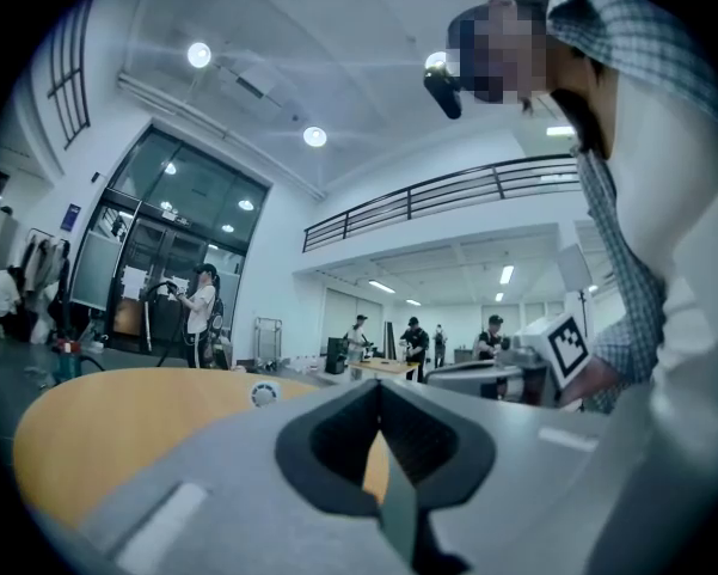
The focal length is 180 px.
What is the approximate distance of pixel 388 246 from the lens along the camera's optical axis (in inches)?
74.10

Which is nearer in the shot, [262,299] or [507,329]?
[262,299]

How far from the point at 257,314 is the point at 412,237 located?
2317 millimetres

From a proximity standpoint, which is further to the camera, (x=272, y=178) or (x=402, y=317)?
(x=402, y=317)

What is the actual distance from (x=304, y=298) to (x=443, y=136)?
325.5 cm

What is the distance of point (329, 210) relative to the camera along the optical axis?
2.949m

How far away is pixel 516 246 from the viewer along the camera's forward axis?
1558 millimetres

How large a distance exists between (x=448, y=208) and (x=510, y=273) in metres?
1.133

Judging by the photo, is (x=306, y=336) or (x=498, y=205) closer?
(x=498, y=205)

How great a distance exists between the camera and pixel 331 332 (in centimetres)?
335.8

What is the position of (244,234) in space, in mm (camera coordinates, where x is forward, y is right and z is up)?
(2523, -1792, 829)

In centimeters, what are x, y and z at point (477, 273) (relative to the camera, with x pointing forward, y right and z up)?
(233.0, 170.6, 21.6)

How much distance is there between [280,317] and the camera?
267.5cm

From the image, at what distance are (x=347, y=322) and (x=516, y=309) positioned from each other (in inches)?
154.38

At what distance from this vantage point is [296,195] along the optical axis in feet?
9.896

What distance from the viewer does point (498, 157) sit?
1407 millimetres

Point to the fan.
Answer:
[264,395]

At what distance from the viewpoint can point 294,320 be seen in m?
2.844
